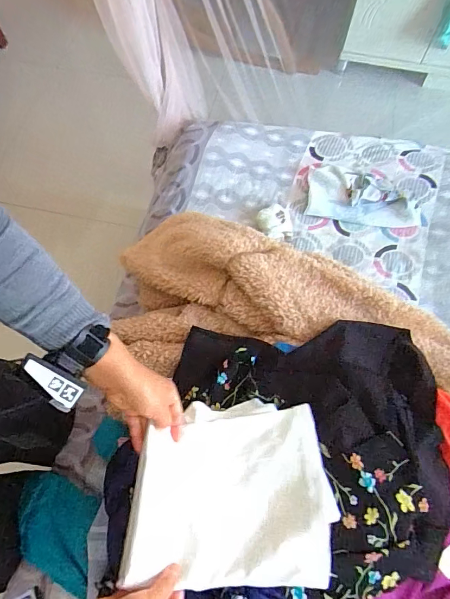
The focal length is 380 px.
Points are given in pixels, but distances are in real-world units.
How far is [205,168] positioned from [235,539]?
2.470 ft

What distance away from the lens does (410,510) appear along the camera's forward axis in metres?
0.501

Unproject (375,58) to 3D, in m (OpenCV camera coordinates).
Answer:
(0.641, -1.028, 1.615)

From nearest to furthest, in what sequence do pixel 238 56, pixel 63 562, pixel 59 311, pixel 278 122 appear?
pixel 59 311
pixel 63 562
pixel 238 56
pixel 278 122

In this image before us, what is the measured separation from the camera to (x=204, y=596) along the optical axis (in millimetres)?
481

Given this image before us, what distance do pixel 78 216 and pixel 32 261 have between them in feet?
3.799

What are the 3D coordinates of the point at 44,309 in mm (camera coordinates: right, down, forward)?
(-181, 10, 381)

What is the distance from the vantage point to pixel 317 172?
0.904 m

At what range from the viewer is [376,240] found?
866mm

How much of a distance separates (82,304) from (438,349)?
56.2cm

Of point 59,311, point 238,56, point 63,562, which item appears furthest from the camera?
point 238,56

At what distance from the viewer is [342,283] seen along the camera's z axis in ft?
2.184

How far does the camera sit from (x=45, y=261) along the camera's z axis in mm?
384

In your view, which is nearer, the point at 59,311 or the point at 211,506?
the point at 59,311

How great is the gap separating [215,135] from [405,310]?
1.958ft

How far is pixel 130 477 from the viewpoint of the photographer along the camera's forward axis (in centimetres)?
56.4

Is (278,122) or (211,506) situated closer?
(211,506)

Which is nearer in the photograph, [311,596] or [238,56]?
[311,596]

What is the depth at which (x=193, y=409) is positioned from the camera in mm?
525

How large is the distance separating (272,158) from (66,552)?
0.901 m

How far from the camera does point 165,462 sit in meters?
0.494

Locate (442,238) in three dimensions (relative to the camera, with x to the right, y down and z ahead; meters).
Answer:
(0.494, -0.139, 0.860)

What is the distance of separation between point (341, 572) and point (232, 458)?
0.194 m
